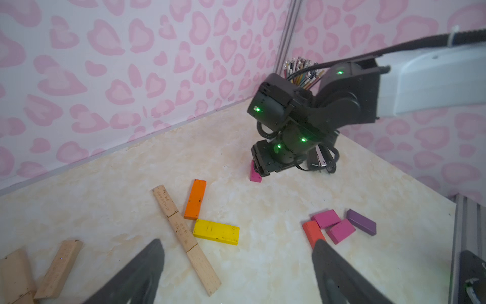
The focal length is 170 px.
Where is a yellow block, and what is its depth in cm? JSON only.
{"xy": [213, 231], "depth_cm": 33.8}
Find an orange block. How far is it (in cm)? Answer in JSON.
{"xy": [191, 214], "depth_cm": 35.6}
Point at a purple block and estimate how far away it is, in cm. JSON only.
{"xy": [360, 221], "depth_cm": 39.6}
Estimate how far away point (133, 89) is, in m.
0.443
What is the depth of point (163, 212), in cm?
36.2
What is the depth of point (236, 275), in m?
0.307
